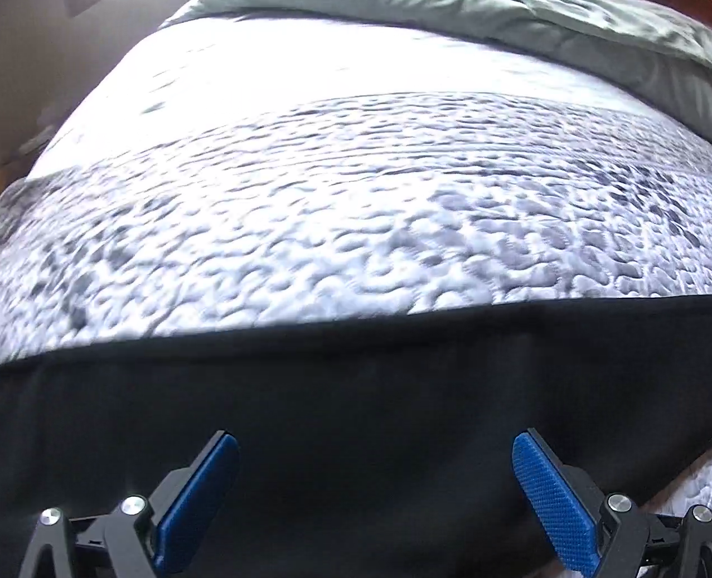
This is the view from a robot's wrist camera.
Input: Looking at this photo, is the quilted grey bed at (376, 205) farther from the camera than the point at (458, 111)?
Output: no
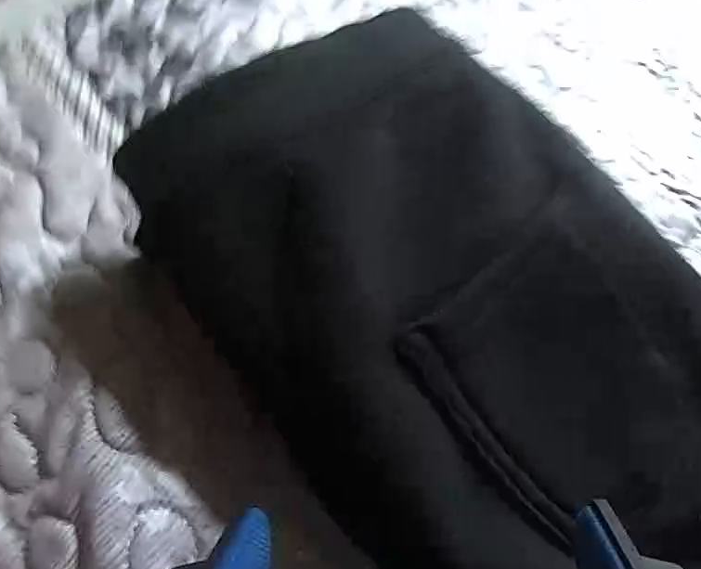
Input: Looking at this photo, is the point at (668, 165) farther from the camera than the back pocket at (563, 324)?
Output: yes
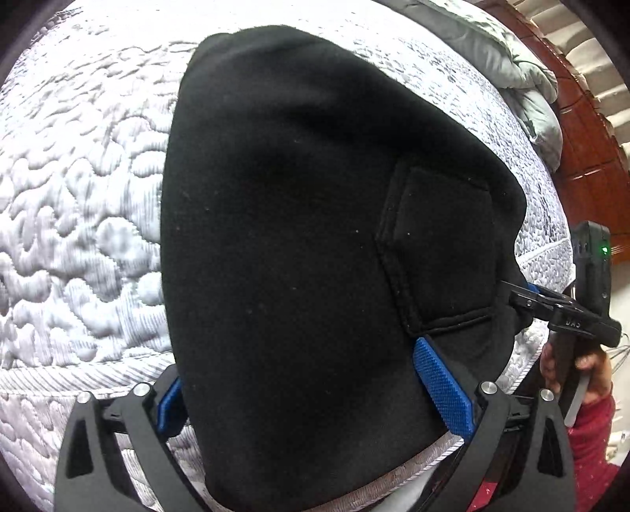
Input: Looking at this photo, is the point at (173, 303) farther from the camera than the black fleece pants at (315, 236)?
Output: no
